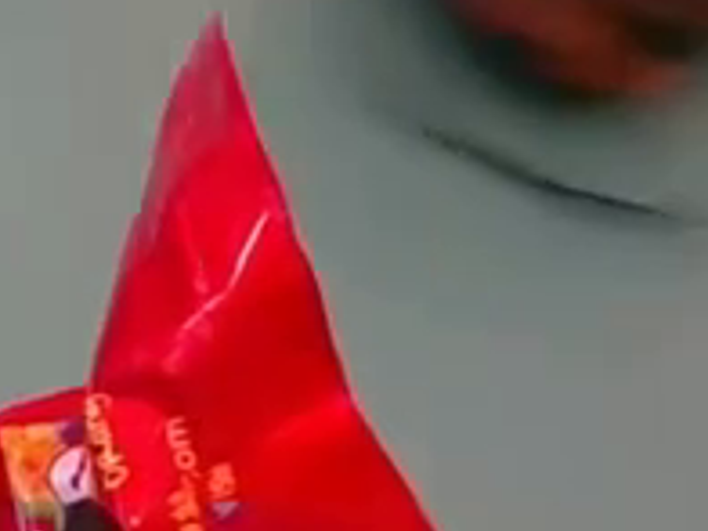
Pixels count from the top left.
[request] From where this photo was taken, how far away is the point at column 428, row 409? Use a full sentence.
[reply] The point at column 428, row 409 lies at roughly 34.2 cm from the camera.
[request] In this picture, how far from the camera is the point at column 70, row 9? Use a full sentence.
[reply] The point at column 70, row 9 has a depth from the camera of 34.6 cm.
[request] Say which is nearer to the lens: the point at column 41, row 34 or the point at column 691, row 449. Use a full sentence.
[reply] Between the point at column 41, row 34 and the point at column 691, row 449, the one closer to the camera is the point at column 41, row 34.
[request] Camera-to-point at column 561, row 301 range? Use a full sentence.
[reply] The estimated depth of the point at column 561, row 301 from the camera is 39.2 cm.
